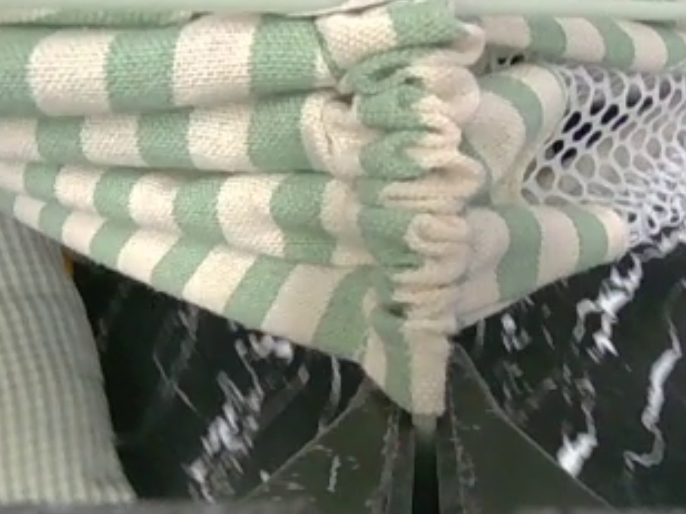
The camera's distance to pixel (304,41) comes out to 11 cm.
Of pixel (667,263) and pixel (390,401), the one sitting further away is pixel (667,263).
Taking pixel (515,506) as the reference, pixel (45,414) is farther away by 33 cm.
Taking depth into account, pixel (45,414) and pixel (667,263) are 35 cm apart.
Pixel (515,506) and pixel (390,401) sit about 3 cm from each other.
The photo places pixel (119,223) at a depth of 14 cm.
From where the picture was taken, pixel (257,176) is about 13 cm away.
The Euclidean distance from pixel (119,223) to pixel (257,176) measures 3 cm.
